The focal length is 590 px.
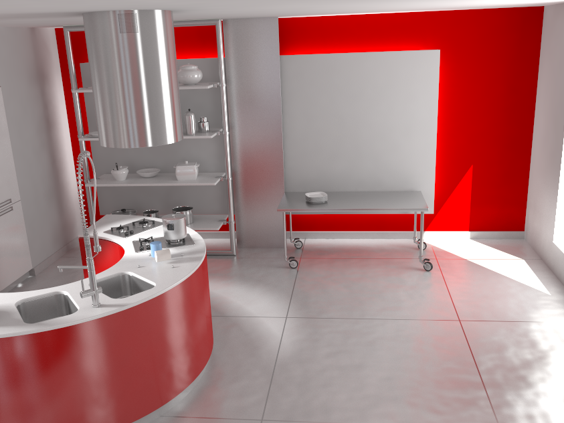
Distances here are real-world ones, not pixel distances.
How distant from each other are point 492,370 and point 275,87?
3725 mm

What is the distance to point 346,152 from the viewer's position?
6720 mm

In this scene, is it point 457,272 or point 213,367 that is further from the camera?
point 457,272

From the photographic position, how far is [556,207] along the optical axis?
234 inches

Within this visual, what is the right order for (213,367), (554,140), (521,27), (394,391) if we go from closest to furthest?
1. (394,391)
2. (213,367)
3. (554,140)
4. (521,27)

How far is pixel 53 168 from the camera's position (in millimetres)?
6931

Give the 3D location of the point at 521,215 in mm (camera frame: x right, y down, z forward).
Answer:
(2819, 52, 6996)

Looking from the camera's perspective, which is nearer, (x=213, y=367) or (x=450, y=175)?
(x=213, y=367)

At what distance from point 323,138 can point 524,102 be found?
2.27 m

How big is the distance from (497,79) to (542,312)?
2.74 metres

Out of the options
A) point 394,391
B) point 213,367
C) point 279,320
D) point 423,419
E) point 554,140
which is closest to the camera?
point 423,419

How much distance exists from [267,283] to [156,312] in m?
2.40

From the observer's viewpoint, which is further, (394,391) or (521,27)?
(521,27)

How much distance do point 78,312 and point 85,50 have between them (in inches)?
177

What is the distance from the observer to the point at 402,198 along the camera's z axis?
253 inches

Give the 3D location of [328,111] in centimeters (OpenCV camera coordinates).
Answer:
(51, -111, 662)

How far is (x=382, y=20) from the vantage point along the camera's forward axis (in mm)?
6574

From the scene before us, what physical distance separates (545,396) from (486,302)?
1.51 metres

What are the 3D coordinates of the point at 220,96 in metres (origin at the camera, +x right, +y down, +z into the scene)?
(-0.66, -1.23, 6.38)

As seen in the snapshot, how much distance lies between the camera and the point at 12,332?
326 centimetres

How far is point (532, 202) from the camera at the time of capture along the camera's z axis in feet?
22.0

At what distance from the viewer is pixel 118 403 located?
11.9 ft

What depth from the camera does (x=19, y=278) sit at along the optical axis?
248 inches
